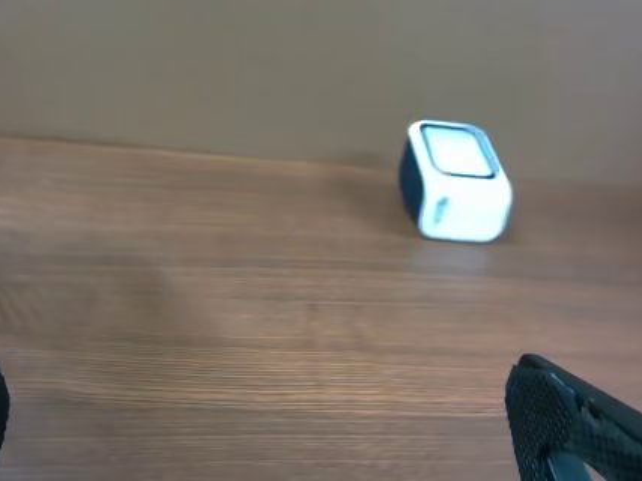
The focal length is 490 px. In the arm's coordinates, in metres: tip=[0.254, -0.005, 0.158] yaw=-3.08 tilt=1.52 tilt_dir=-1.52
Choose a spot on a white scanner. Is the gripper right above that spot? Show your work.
White scanner: pixel (457, 179)
Where the gripper would land: below the picture
Gap right in the picture ~ 0.213 m
Gap up in the picture ~ 0.374 m
Picture right, in the arm's axes = (cos(yaw), sin(yaw)) = (cos(-3.08), sin(-3.08)) = (-0.998, -0.062)
Picture up, in the arm's axes = (-sin(yaw), cos(yaw)) = (0.062, -0.998)
Move = gap right * picture right + gap up * picture up = 0.213 * (-0.998, -0.062) + 0.374 * (0.062, -0.998) = (-0.189, -0.386) m
Goal = tip + move = (0.254, -0.005) + (-0.189, -0.386) = (0.065, -0.391) m
Distance to move = sqrt((-0.189)**2 + (-0.386)**2) = 0.430 m
Lined up (within 0.02 m)? 0.430 >= 0.02, so no
